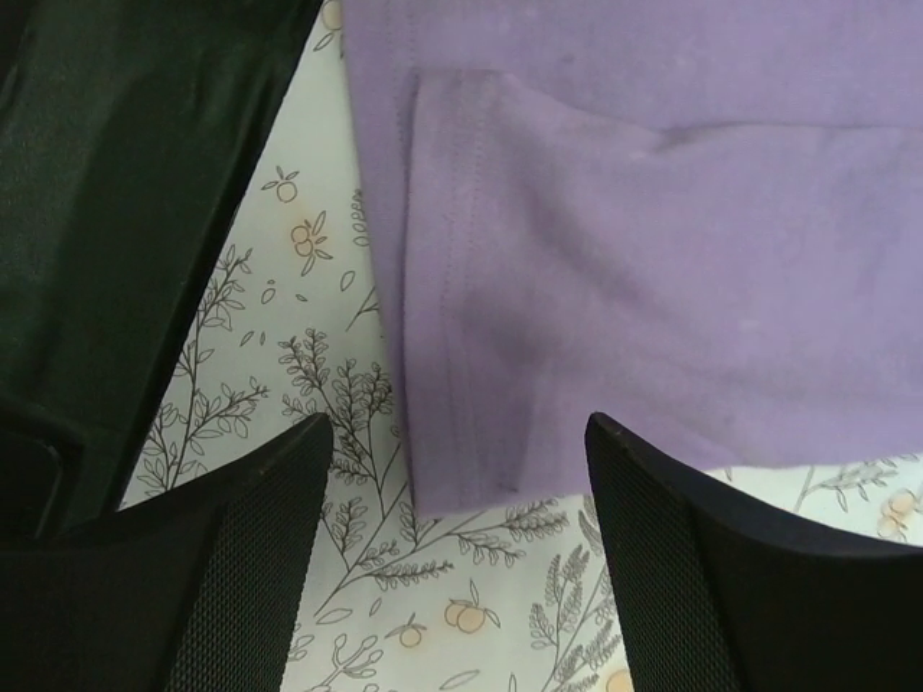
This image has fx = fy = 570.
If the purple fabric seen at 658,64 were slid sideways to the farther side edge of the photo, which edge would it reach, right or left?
Left.
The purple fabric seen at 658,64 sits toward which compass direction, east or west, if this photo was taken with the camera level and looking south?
West.
